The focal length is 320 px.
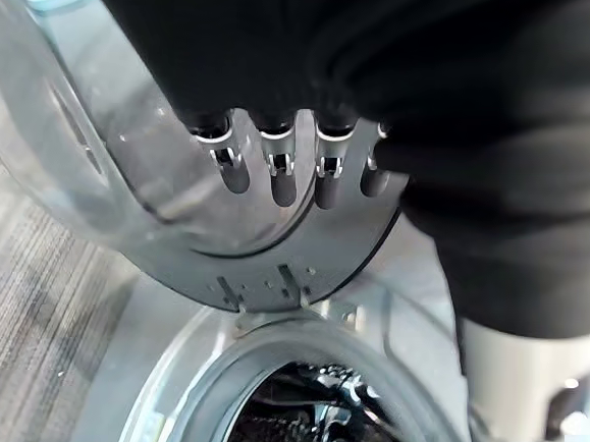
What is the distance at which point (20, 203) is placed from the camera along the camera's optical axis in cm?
48.9

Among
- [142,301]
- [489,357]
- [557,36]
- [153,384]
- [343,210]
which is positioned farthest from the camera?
[142,301]

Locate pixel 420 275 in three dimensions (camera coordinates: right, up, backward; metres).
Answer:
(0.101, -0.044, -0.251)

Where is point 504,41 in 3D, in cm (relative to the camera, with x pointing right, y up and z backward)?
(2.7, 2.3, -4.2)

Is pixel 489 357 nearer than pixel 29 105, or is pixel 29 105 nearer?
pixel 489 357

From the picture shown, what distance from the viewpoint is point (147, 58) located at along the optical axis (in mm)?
75

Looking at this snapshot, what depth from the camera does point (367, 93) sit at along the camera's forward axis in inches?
2.41

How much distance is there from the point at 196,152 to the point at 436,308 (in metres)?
0.225

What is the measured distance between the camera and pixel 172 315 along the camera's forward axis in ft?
1.425

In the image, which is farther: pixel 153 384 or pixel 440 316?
pixel 153 384

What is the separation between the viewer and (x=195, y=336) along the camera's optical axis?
38.8 cm

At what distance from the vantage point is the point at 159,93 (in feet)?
0.838

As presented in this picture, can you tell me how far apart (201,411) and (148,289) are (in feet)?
0.740

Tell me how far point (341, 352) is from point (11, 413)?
18.74 inches

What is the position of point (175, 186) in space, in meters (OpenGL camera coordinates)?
(-0.106, 0.030, -0.294)

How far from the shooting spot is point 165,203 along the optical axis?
0.305 m

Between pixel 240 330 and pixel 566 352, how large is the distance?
0.333 meters

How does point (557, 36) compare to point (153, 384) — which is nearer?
point (557, 36)

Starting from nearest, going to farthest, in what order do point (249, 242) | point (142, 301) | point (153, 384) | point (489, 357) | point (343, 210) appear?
1. point (489, 357)
2. point (343, 210)
3. point (249, 242)
4. point (153, 384)
5. point (142, 301)

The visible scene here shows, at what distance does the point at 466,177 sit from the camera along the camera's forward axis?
5.3 centimetres

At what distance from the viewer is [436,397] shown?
0.206 m

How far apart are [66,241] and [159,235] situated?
0.283 metres

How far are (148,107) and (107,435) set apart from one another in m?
0.390
